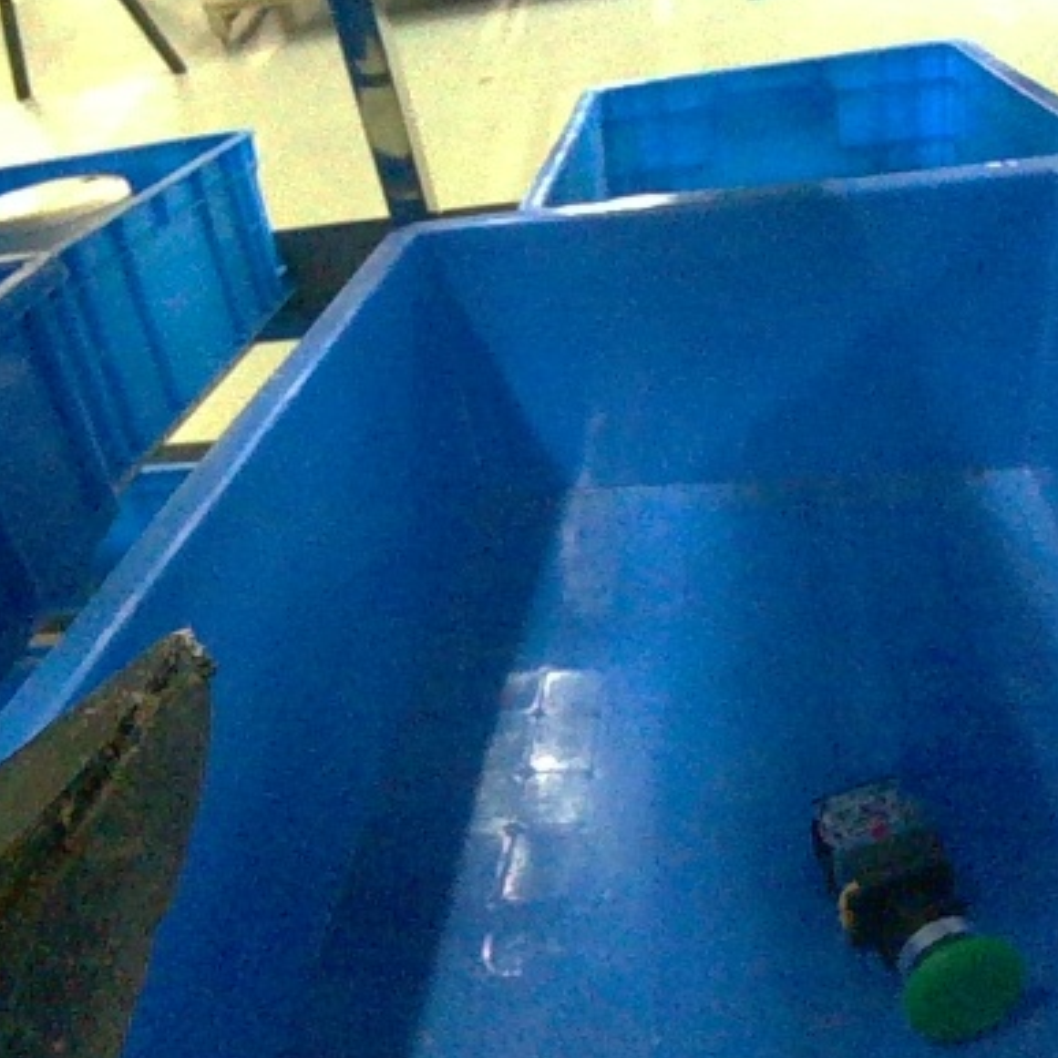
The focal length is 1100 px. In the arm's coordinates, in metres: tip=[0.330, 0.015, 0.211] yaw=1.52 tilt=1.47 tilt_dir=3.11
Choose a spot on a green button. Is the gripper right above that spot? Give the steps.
Green button: pixel (922, 911)
Spot straight below the gripper: below the image
Offset right in the image ~ 0.057 m
Offset up in the image ~ 0.123 m
Image right, in the arm's axes = (cos(yaw), sin(yaw)) = (cos(1.52), sin(1.52)) = (0.051, 0.999)
Image up, in the arm's axes = (-sin(yaw), cos(yaw)) = (-0.999, 0.051)
Move = offset right * image right + offset up * image up = 0.057 * (0.051, 0.999) + 0.123 * (-0.999, 0.051) = (-0.120, 0.063) m
Goal = tip + move = (0.330, 0.015) + (-0.120, 0.063) = (0.210, 0.078) m
Distance to move = sqrt((-0.120)**2 + 0.063**2) = 0.136 m
Lined up (within 0.02 m)? 0.136 >= 0.02, so no
